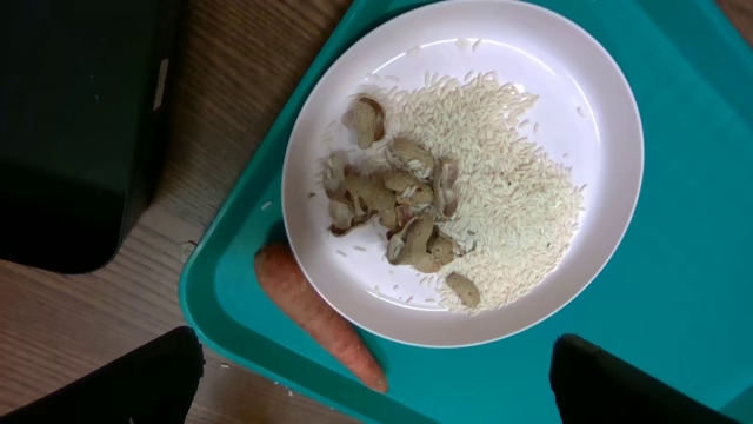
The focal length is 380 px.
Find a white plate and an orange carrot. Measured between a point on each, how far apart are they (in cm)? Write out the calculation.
White plate: at (545, 54), depth ~ 18.5 cm
Orange carrot: at (284, 282), depth ~ 19.9 cm
Gap in the image plane ~ 17.3 cm
Depth gap = 19.9 - 18.5 = 1.4 cm
Straight-line distance = sqrt(gap in the image plane**2 + depth gap**2) = sqrt(17.3**2 + 1.4**2) = 17.4 cm
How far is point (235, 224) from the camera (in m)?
0.208
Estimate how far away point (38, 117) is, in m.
0.185
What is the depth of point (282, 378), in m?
0.240
